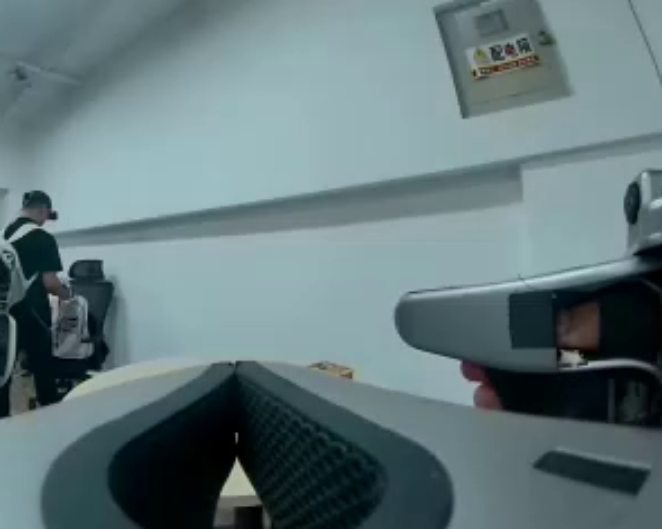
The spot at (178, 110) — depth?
about 195.2 cm

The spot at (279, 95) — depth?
about 168.0 cm

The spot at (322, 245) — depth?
about 177.4 cm

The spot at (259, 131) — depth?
about 173.7 cm

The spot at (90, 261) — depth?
about 229.1 cm

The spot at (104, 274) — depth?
about 247.1 cm

